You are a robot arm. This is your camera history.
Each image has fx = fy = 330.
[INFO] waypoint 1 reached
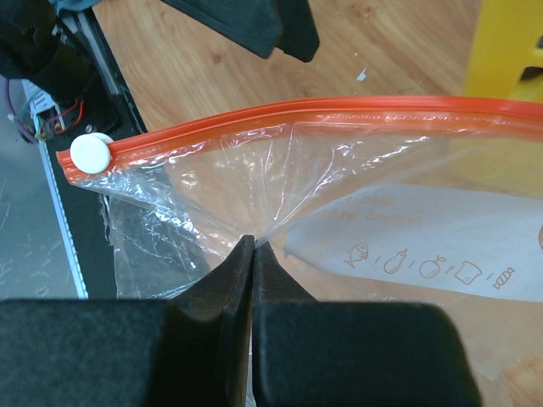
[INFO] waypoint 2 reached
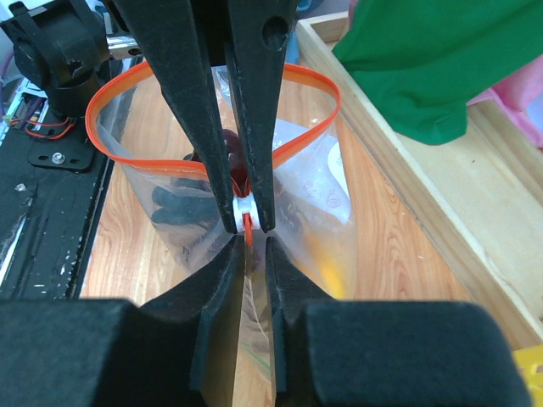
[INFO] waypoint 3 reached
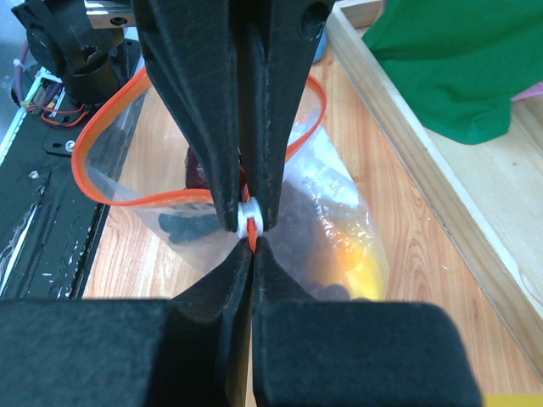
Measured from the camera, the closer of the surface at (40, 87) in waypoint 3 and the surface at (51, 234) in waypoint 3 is the surface at (51, 234) in waypoint 3.
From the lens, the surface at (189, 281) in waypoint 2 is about 9.2 centimetres away.
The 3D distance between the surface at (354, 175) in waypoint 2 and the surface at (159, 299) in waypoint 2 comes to 43.4 centimetres.
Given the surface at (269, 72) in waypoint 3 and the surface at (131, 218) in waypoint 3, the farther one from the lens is the surface at (131, 218) in waypoint 3.
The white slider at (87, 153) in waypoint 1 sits 14.0 centimetres from the camera.
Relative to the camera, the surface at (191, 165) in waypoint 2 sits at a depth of 15.4 centimetres.
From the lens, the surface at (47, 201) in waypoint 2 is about 37.5 centimetres away.
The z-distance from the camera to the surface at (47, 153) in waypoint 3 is 38.9 centimetres.
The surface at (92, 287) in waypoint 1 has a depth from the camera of 33.8 centimetres.
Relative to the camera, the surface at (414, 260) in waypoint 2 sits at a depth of 43.7 centimetres.
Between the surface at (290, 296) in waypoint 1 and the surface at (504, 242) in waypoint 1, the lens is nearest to the surface at (290, 296) in waypoint 1.
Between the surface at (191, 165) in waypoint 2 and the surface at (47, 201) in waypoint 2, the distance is 31.2 centimetres.
